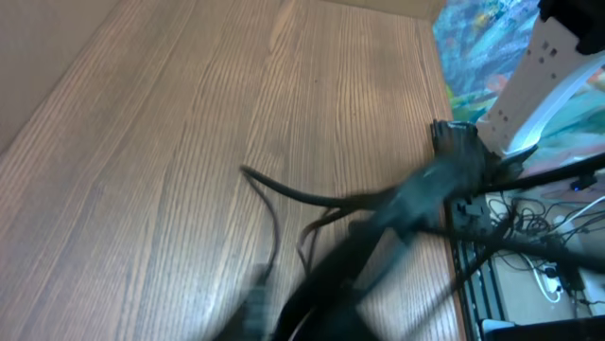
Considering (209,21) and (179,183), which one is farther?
(209,21)

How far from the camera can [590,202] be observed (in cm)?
135.8

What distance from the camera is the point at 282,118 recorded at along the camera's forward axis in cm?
60.5

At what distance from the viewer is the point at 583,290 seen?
1399 mm

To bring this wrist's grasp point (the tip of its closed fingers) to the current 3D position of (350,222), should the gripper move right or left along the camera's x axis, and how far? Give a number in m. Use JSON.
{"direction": "right", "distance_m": 0.078}

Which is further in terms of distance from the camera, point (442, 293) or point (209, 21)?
point (209, 21)

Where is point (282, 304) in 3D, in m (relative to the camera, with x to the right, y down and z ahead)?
(-0.030, 0.187, 0.430)

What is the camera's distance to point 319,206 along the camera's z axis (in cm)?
51.7

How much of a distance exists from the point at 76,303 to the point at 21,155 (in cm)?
27.1

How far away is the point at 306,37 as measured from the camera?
0.752 meters

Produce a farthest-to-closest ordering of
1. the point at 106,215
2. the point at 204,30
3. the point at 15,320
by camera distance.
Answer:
1. the point at 204,30
2. the point at 106,215
3. the point at 15,320

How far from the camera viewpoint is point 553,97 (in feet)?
0.971

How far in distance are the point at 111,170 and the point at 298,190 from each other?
30.8 centimetres

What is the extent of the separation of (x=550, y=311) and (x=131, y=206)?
5.555ft

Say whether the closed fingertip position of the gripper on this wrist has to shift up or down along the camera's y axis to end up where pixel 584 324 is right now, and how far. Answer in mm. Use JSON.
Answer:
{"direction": "down", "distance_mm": 120}

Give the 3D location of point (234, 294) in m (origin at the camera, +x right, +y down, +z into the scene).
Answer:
(-0.095, 0.171, 0.427)

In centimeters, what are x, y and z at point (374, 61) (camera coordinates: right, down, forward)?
(17.3, -26.5, 74.1)

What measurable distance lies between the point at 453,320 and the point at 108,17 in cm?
91.0

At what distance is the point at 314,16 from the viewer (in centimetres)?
80.4

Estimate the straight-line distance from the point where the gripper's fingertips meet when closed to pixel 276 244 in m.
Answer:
0.386

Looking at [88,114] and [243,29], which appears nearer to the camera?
[88,114]

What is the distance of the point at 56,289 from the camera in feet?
1.311

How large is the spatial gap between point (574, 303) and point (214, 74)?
1769mm

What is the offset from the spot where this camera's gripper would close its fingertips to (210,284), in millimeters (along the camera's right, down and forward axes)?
(-130, 125, 334)

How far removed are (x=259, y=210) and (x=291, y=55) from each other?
1.299ft

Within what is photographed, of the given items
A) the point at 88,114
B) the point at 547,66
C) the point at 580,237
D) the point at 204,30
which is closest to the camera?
the point at 547,66

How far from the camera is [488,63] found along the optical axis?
0.988m
